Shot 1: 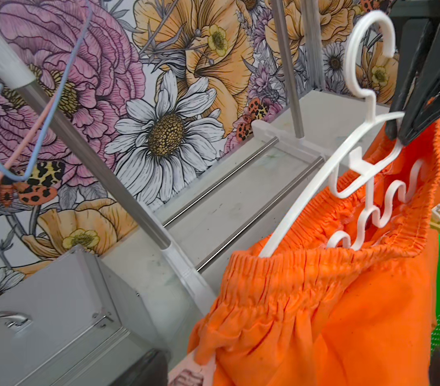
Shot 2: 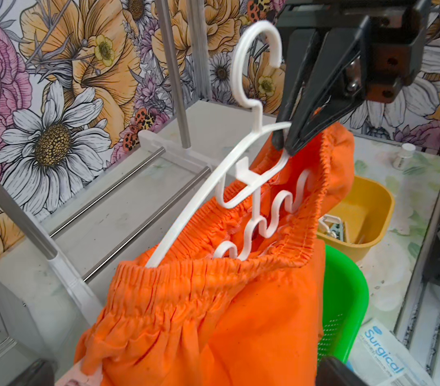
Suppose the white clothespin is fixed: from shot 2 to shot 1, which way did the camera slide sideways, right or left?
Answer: Left
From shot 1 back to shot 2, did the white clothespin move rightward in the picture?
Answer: No
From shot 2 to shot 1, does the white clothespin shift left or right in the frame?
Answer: Right
